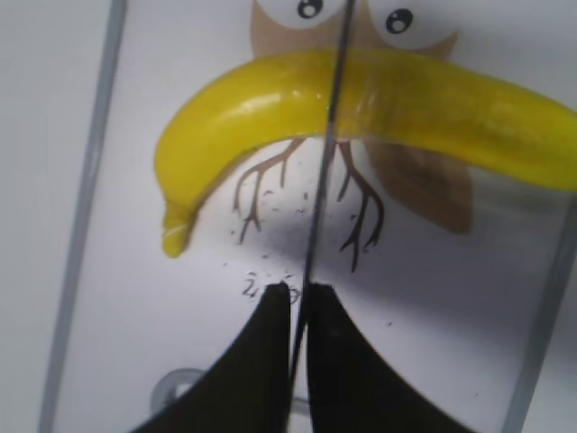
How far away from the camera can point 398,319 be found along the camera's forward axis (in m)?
0.20

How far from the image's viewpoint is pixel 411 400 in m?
0.07

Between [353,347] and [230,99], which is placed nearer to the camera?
[353,347]

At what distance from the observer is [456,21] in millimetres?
182

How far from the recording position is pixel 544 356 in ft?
0.64

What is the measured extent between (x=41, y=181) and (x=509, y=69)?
218mm

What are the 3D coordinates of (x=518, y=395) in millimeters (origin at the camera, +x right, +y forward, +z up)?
(100, 197, -85)

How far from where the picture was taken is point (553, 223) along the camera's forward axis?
7.33 inches

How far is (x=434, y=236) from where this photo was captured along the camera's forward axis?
0.635 feet

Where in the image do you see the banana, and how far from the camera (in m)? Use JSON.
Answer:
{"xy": [406, 95], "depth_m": 0.155}

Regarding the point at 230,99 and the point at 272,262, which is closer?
the point at 230,99

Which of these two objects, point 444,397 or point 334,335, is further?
point 444,397

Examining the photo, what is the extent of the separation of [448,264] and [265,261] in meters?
0.08

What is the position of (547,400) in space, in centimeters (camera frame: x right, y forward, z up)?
(11.4, 19.9, -8.8)

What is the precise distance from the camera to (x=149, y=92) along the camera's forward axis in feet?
0.67

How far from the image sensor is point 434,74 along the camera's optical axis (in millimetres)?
157

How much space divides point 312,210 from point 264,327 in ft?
0.36

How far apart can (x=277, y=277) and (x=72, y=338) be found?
0.11 meters

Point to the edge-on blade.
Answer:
(329,138)
